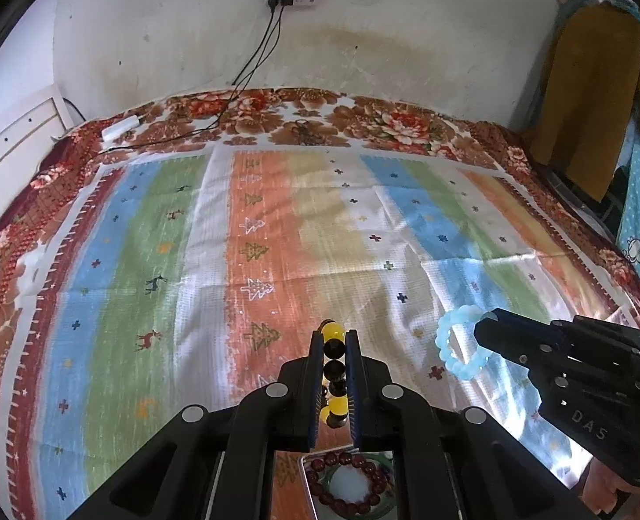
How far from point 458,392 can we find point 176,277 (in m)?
0.388

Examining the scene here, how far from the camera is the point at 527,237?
1.768ft

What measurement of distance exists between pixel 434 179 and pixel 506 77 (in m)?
0.846

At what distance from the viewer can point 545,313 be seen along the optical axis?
1.189 feet

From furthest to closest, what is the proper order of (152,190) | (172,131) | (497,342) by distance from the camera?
(172,131)
(152,190)
(497,342)

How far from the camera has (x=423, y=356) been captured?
0.970 ft

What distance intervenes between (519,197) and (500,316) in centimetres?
85.7

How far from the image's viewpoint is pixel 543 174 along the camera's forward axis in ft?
2.597

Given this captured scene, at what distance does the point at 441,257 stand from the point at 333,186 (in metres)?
0.256

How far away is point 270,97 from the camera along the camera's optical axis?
801mm

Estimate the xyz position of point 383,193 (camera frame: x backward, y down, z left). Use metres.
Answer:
(-0.544, -0.141, -0.131)

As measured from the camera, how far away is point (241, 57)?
0.709 metres

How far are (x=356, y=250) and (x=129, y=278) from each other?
344 millimetres

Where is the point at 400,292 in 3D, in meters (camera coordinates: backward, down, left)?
(-0.364, 0.044, -0.112)

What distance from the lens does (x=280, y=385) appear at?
0.078 metres

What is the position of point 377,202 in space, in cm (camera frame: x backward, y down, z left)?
(-51.4, -11.4, -11.1)

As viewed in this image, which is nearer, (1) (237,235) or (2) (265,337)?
(2) (265,337)

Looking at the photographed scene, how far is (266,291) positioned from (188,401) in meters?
0.169

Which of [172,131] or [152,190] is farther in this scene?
[172,131]

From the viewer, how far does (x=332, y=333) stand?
0.121 meters

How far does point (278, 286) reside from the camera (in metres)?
0.351

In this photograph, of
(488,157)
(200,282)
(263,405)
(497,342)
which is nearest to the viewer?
(263,405)

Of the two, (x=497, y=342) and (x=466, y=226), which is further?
(x=466, y=226)
